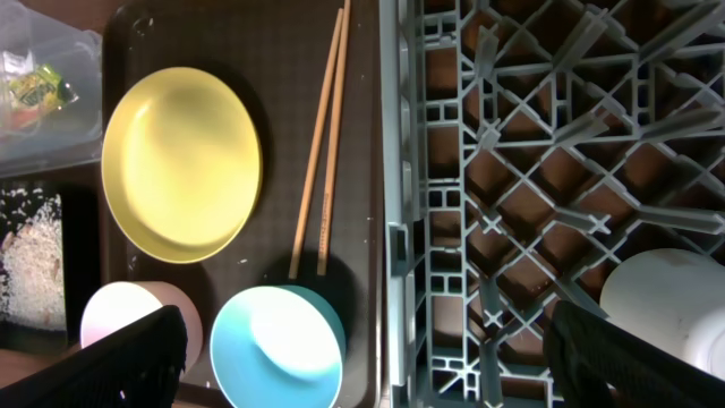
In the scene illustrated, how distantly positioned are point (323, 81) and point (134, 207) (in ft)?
0.787

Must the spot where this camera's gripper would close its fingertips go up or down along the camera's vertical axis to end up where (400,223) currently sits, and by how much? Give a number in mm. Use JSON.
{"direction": "up", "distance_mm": 22}

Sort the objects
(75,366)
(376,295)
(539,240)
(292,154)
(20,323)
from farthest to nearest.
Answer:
(20,323)
(292,154)
(376,295)
(539,240)
(75,366)

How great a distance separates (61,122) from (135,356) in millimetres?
420

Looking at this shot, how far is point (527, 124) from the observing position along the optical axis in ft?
0.890

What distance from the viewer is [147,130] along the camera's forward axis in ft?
1.230

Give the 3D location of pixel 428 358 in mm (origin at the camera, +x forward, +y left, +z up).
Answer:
(290, -55, -124)

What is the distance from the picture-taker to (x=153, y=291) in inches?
13.33

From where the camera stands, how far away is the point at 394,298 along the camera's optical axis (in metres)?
0.212

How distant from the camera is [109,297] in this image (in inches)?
13.69

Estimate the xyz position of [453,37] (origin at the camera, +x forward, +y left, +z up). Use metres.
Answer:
(0.278, -0.072, 0.125)

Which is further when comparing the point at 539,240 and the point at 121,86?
the point at 121,86

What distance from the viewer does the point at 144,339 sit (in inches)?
3.08

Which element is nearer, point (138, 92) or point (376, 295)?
point (376, 295)

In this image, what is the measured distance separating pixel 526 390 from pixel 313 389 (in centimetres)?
17.7

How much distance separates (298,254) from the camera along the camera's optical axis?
0.333 meters

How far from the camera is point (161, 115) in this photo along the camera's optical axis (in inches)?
14.55

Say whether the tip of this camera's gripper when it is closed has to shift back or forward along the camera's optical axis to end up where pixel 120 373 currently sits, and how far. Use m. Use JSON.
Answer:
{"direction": "back", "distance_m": 0.024}

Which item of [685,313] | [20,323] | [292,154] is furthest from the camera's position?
[20,323]

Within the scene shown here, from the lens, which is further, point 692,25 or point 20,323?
point 20,323

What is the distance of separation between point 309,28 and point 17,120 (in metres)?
0.342

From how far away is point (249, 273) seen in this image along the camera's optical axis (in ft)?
1.153

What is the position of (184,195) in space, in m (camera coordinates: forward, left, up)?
(0.367, 0.175, 0.007)

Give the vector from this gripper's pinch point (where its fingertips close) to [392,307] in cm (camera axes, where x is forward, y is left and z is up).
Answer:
(11.8, -1.9, -2.6)

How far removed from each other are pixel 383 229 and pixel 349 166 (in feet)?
0.203

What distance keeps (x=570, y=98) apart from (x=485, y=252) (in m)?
0.127

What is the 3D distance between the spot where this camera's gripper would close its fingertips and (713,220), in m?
0.192
